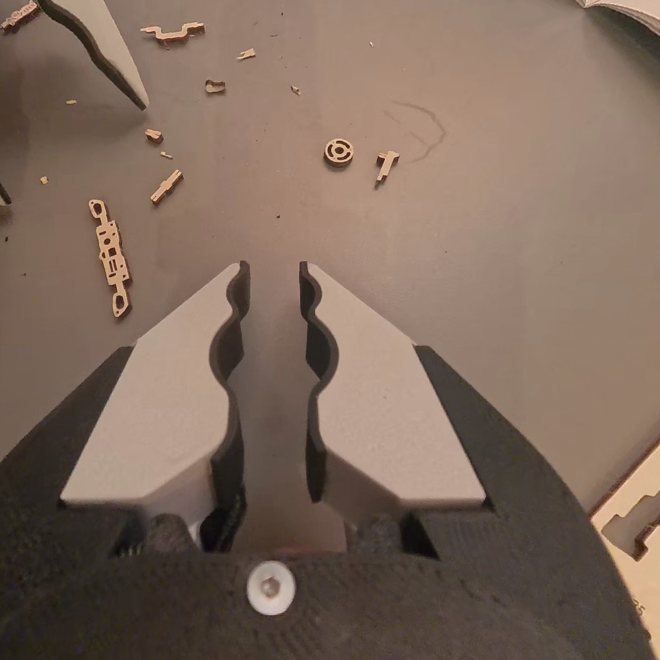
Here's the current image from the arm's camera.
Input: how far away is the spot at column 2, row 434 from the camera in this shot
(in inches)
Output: 5.5 inches
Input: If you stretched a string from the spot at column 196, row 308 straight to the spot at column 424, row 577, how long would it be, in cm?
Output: 7.6 centimetres
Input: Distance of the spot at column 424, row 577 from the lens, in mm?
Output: 55 millimetres
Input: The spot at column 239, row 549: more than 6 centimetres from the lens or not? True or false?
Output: true
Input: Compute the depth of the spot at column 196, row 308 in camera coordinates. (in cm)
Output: 10.2 centimetres
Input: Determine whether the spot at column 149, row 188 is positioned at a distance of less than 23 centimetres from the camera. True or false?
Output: true
